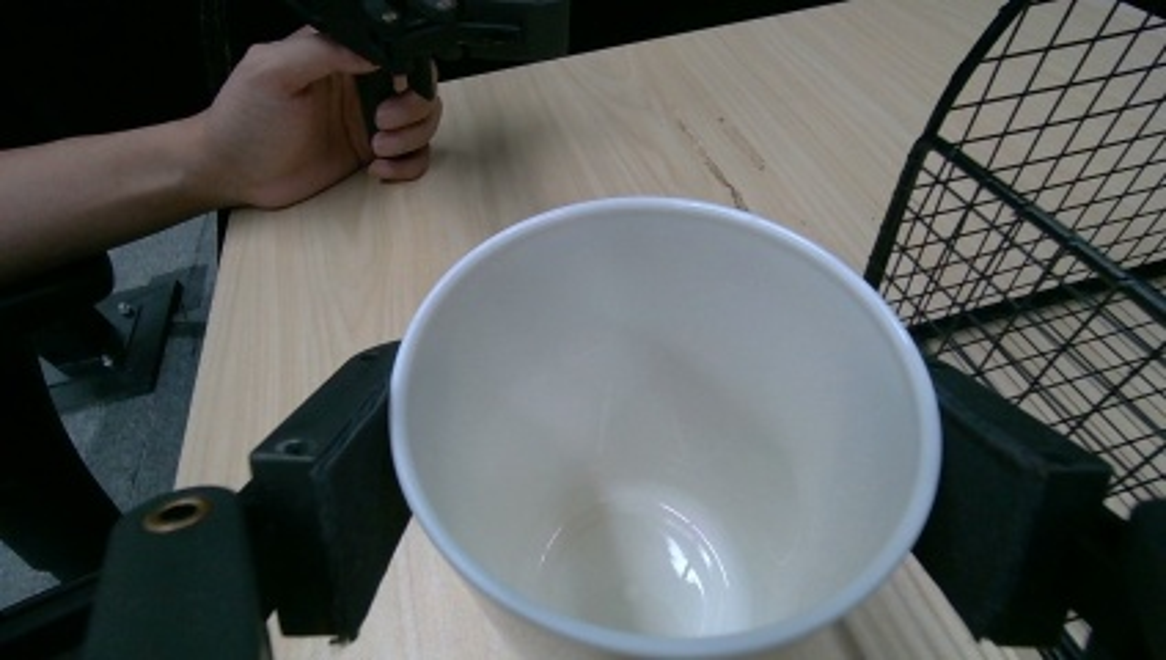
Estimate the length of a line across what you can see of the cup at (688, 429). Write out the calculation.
Actual size ≈ 6.3 cm
Opposite edges: (391, 429), (939, 429)
Size in the image = 939 − 391 = 548 px
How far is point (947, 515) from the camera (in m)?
0.071
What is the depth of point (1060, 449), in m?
0.062
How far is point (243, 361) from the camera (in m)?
0.261
